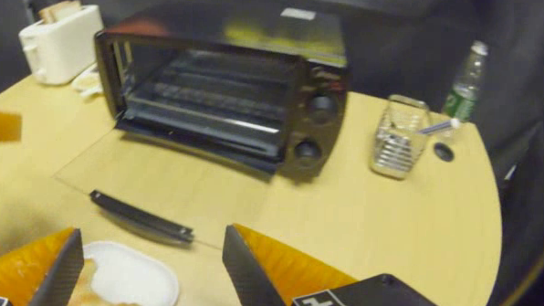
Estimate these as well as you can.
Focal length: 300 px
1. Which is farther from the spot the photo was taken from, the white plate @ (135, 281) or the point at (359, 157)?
the point at (359, 157)
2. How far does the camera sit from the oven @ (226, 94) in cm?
47.2 cm
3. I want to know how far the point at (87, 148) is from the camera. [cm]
40.3 cm
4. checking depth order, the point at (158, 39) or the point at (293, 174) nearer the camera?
the point at (158, 39)
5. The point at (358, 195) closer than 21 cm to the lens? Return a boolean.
false
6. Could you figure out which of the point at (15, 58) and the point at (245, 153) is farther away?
the point at (15, 58)
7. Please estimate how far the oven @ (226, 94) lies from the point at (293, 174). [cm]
18.3 cm
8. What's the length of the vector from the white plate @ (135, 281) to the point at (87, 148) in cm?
27.0 cm
